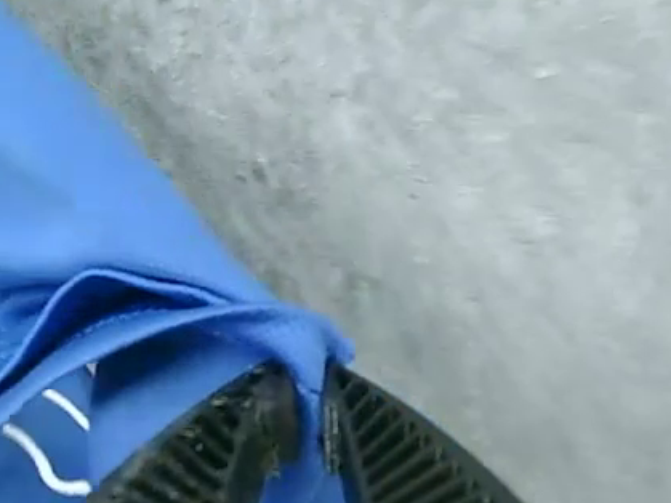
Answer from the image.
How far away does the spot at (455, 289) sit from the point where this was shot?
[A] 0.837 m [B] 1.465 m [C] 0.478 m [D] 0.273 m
D
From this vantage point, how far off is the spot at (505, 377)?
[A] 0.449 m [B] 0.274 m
B
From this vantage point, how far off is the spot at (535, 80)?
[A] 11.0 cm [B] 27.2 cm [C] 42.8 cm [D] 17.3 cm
B
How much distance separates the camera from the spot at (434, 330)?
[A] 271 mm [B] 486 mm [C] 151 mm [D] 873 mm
A
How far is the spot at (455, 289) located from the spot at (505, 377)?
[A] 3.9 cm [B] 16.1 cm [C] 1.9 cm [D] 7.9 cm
A
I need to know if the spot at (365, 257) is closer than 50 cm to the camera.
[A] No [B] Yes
B
